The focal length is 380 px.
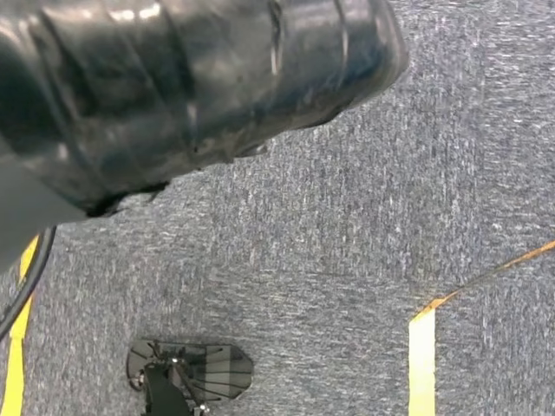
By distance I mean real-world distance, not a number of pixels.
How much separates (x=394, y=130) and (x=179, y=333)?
1.390ft

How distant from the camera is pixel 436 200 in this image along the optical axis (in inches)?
21.07

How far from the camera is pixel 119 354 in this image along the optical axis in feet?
1.693

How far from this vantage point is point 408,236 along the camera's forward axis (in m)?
0.529

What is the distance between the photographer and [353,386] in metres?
0.503

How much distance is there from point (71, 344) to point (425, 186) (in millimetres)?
550

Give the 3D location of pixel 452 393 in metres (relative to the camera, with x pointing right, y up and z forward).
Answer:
(0.237, -0.252, 0.499)

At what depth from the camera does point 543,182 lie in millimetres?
536

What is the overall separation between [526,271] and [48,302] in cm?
68.0

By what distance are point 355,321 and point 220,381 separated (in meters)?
0.199

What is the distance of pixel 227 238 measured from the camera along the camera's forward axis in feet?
1.750

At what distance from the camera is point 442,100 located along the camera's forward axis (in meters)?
0.556

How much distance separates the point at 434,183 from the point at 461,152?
64 millimetres

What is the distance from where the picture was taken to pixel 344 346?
0.510 m

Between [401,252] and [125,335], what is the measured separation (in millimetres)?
404

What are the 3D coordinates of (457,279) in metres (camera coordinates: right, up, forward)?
(0.253, -0.100, 0.519)

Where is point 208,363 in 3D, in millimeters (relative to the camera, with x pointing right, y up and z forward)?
(-93, -209, 499)

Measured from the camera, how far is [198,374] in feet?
1.621
